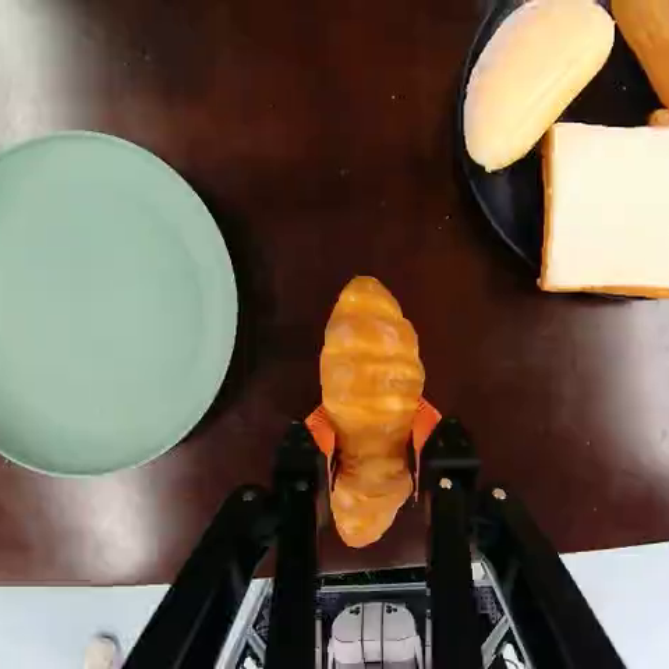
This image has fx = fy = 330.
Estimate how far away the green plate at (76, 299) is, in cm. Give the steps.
True size ≈ 25.6 cm
Edges: (33, 140), (123, 469)
Apparent size = sqrt((123 - 33)^2 + (469 - 140)^2) = 341 px
Depth = focal length * true size / apparent size = 330 * 25.6 / 341 = 24.8 cm
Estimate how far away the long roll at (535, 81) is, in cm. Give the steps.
True size ≈ 6.0 cm
Edges: (489, 41), (564, 107)
Apparent size = sqrt((564 - 489)^2 + (107 - 41)^2) = 100 px
Depth = focal length * true size / apparent size = 330 * 6.0 / 100 = 19.8 cm
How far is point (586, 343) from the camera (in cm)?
25.1
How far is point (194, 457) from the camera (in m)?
0.266
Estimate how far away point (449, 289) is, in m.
0.252
